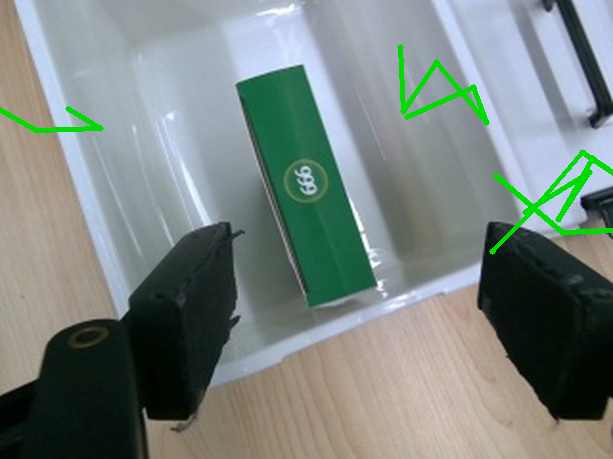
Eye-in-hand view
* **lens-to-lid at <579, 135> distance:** 28.6 cm.
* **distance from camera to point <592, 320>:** 6.5 cm.
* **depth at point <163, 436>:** 28.2 cm.
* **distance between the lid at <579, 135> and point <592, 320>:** 27.8 cm.
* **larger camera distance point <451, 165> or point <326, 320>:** Point <451, 165>.
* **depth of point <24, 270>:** 29.2 cm.
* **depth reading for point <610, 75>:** 29.4 cm.
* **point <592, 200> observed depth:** 27.6 cm.
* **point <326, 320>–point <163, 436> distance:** 18.2 cm.
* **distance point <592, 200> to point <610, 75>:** 9.8 cm.
